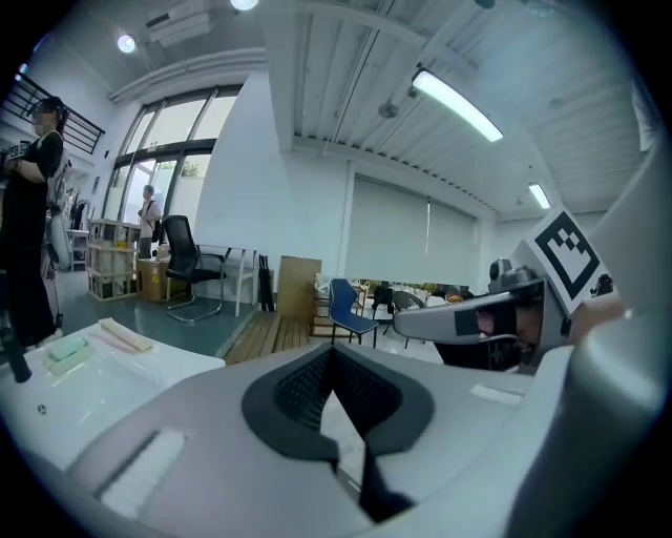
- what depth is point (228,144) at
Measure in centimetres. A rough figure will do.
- 193 centimetres
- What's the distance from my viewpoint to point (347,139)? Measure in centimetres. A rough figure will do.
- 208 centimetres
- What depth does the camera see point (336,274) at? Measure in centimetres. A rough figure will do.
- 241 centimetres
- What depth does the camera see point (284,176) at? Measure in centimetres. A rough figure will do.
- 217 centimetres
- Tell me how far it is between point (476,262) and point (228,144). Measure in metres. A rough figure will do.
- 5.93 metres
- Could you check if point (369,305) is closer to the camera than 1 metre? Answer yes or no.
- no
